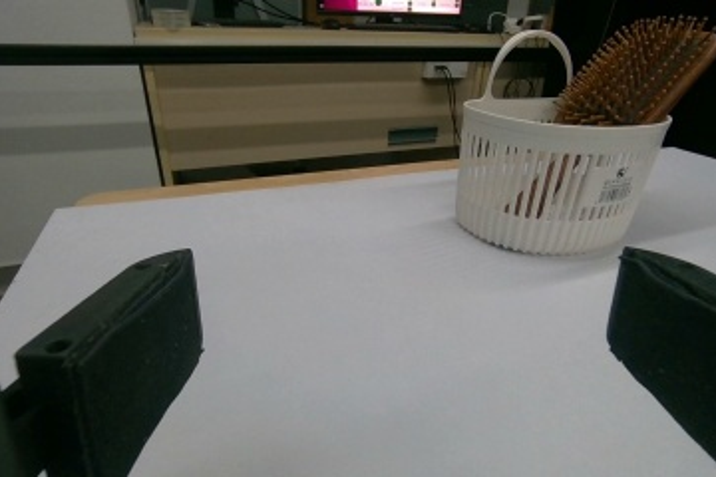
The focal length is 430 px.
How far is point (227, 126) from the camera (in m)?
1.388
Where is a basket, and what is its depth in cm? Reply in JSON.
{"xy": [553, 177], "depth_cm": 30.0}
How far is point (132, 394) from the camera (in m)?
0.067
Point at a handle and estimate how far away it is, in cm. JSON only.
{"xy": [530, 34], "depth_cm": 35.8}
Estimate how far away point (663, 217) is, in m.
0.412
